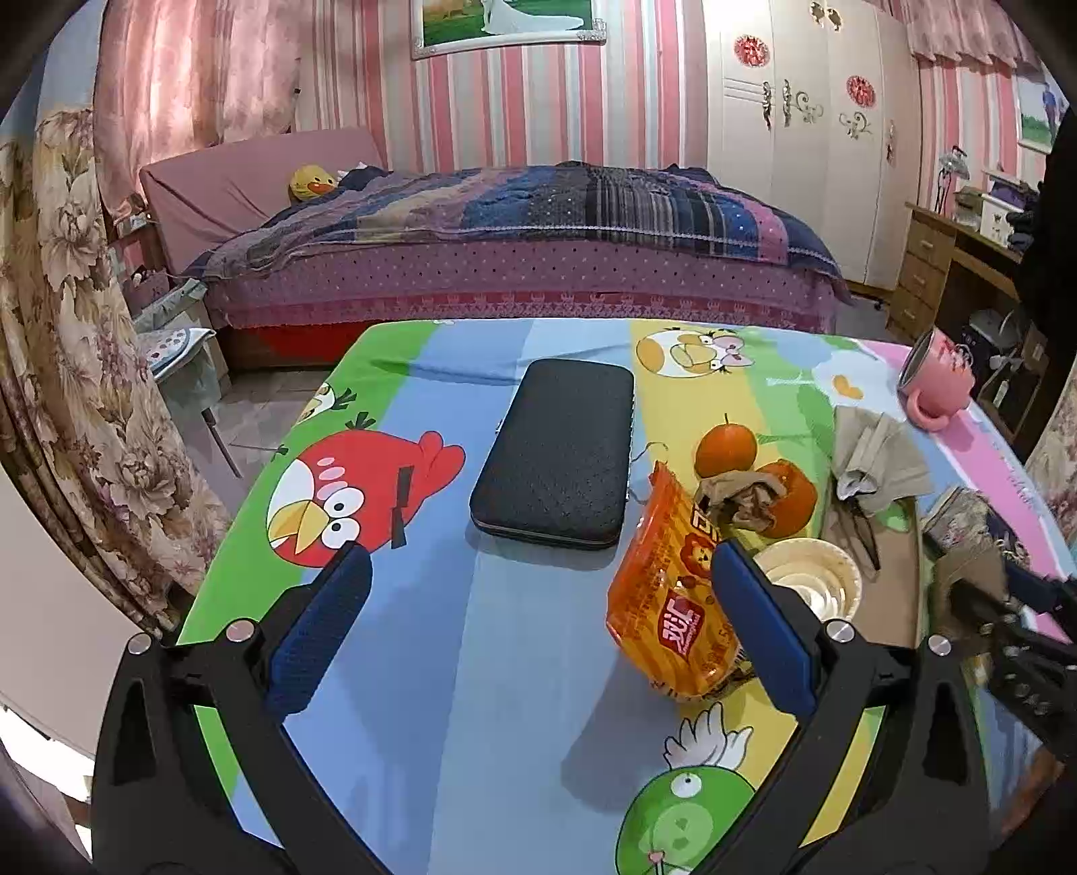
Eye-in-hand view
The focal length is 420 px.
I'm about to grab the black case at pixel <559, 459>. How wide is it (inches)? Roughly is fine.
3 in
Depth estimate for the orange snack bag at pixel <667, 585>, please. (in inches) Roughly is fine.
5 in
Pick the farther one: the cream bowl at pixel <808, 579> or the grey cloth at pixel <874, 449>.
The grey cloth
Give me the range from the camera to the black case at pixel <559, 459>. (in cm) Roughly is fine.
23 cm
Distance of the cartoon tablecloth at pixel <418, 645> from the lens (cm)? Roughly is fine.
16 cm
